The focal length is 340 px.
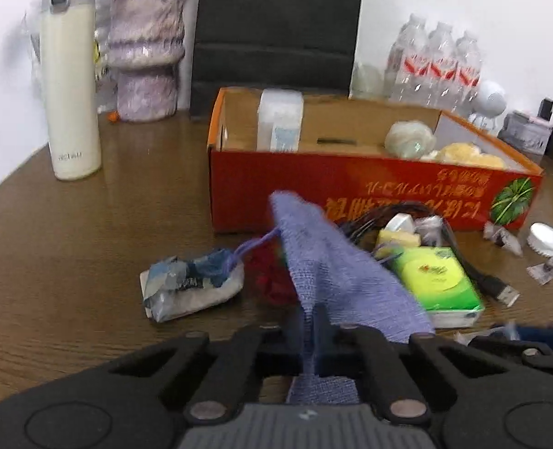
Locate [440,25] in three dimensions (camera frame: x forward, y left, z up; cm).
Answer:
(52.7, -30.8, 39.0)

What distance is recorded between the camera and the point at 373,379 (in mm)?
69

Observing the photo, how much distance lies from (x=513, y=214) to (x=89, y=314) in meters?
0.39

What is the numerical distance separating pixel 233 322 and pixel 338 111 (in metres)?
0.34

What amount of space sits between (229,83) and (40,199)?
32.9cm

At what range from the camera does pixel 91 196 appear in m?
0.31

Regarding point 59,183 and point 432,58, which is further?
point 432,58

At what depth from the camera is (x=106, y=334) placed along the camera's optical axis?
177mm

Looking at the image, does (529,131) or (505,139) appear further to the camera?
(505,139)

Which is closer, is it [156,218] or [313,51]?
[156,218]

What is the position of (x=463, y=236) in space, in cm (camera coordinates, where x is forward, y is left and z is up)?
(28.8, -17.4, -1.1)

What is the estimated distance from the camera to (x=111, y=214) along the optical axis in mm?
283

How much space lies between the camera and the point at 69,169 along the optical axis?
0.33 meters

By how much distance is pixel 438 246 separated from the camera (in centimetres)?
25.0

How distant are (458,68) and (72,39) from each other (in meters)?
0.64

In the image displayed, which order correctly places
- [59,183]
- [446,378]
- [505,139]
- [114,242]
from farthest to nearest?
[505,139] → [59,183] → [114,242] → [446,378]

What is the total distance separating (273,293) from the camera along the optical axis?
0.651 feet

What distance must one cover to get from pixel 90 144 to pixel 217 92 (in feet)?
0.78

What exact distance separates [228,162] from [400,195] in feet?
0.45

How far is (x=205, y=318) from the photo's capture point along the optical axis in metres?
0.20

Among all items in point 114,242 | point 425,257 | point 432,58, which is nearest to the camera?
point 425,257

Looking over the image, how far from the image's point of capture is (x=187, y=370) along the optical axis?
0.08 m

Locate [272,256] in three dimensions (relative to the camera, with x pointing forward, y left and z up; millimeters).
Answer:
(191, 2, -18)
